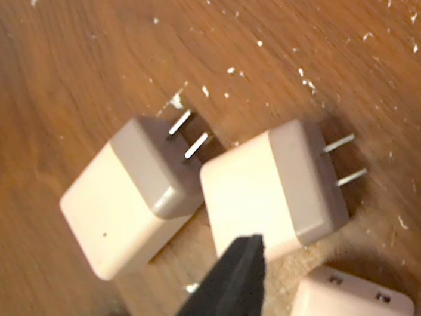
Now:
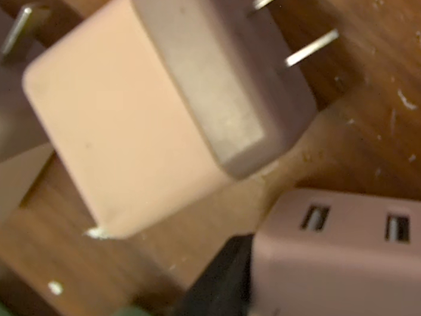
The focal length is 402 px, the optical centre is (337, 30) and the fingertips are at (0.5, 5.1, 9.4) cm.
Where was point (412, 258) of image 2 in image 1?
[390, 312]
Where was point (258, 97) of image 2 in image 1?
[322, 200]
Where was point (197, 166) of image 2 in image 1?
[284, 234]
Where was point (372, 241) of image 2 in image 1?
[368, 297]
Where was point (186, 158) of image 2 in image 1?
[280, 229]
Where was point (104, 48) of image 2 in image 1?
[247, 161]
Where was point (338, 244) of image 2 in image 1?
[348, 292]
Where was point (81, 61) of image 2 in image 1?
[233, 166]
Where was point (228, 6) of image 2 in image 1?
[313, 148]
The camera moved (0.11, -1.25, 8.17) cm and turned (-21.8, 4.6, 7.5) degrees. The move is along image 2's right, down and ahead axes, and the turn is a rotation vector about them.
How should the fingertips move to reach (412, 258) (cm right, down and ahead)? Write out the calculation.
In image 1: (390, 312)
Lens distortion: small, but non-square pixels can throw off triangulation
Depth by eye ≈ 7.7 cm
Right of the camera ≈ 1.4 cm
Down from the camera ≈ 4.1 cm
Offset = (right, down, depth) - fingertips = (1.4, 4.1, 7.7) - (0.5, 5.1, 9.4) = (0.9, -1.0, -1.7) cm
Between the fingers? maybe
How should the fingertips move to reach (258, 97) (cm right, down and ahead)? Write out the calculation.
In image 1: (322, 200)
Lens distortion: small, but non-square pixels can throw off triangulation
Depth by eye ≈ 7.6 cm
Right of the camera = (x - centre x) · depth / focal length = (258 - 337) · 7.6 / 402 = -1.5 cm
Down from the camera = (y - centre y) · depth / focal length = (97 - 30) · 7.6 / 402 = 1.3 cm
Offset = (right, down, depth) - fingertips = (-1.5, 1.3, 7.6) - (0.5, 5.1, 9.4) = (-2.0, -3.8, -1.8) cm
Between the fingers? no
